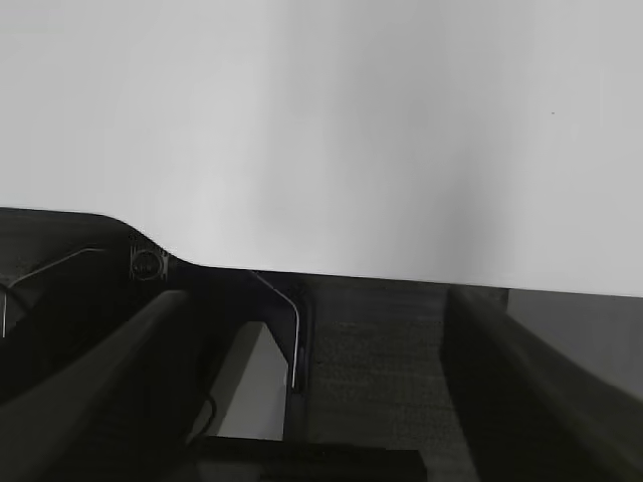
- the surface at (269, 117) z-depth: 251mm
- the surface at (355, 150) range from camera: 252mm
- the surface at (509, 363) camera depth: 85mm
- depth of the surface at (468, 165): 252mm
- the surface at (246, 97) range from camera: 250mm
